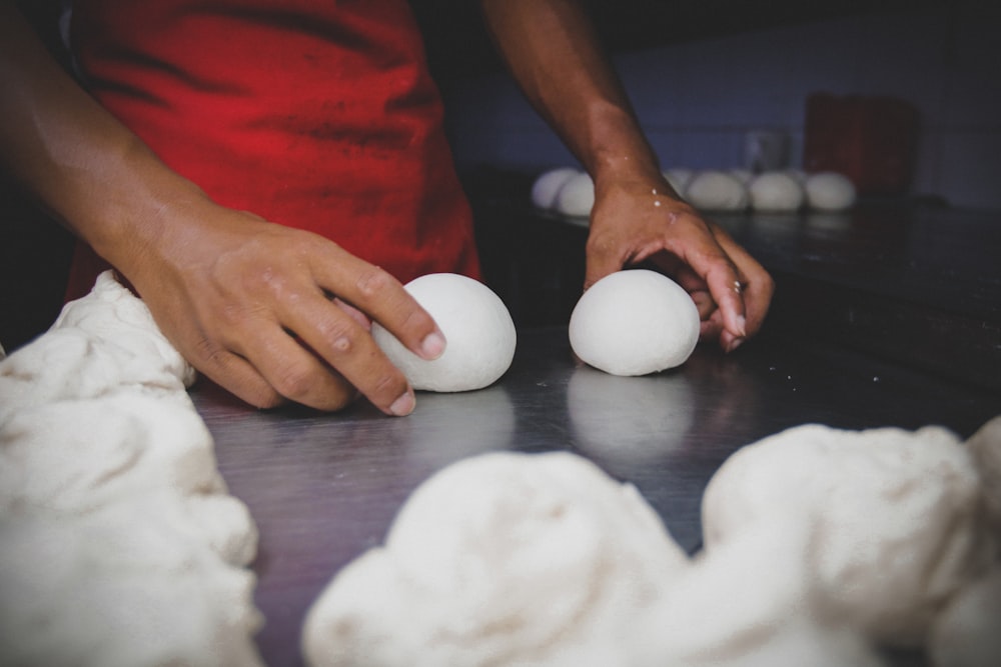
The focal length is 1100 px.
Prompt: Which object lies further away from the lens, the round dough ball seen at column 461, row 333 or the red object in background seen at column 862, row 140?
Response: I'd go with the red object in background.

Prompt: Report the depth value at the spot at column 388, row 255.
Response: It's roughly 78.1 centimeters from the lens.

Prompt: In this picture, how far from the camera is the spot at column 231, row 546?
Response: Depth: 44.3 centimeters.

